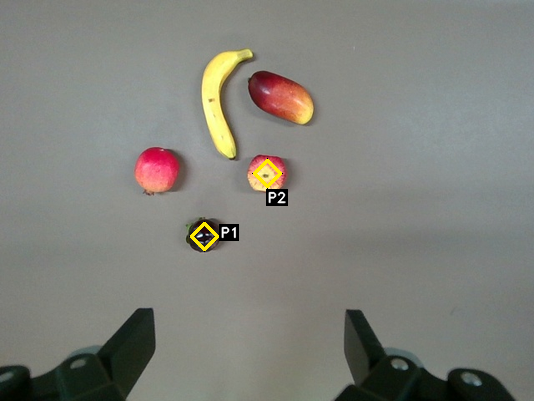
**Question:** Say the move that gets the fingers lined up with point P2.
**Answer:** 6 mm right and 80 mm up.

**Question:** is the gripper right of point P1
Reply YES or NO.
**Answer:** YES.

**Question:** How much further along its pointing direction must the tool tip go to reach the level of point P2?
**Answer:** 387 mm.

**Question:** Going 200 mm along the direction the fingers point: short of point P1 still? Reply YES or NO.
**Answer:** YES.

